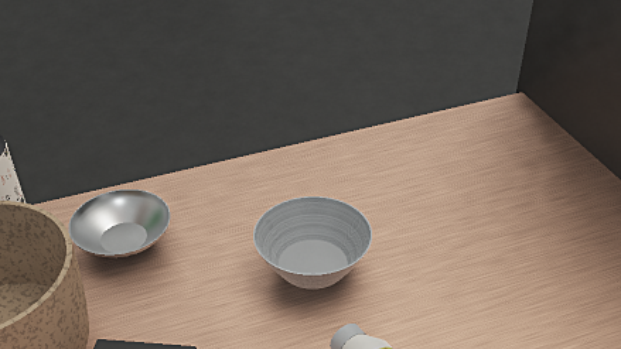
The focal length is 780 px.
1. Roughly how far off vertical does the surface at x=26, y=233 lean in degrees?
1°
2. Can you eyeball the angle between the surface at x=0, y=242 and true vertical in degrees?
2°
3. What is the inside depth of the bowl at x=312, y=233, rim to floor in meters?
0.038 m
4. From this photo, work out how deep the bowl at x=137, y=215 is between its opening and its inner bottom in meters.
0.023 m
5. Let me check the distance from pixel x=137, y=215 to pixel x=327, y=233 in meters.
0.198 m
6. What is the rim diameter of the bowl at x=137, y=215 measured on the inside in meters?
0.098 m
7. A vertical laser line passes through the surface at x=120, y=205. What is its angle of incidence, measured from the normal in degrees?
39°
